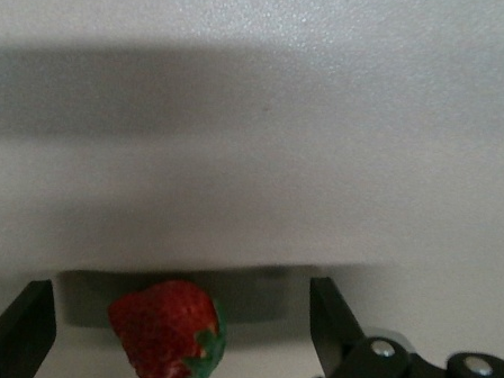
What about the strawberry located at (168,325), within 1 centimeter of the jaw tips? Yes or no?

no

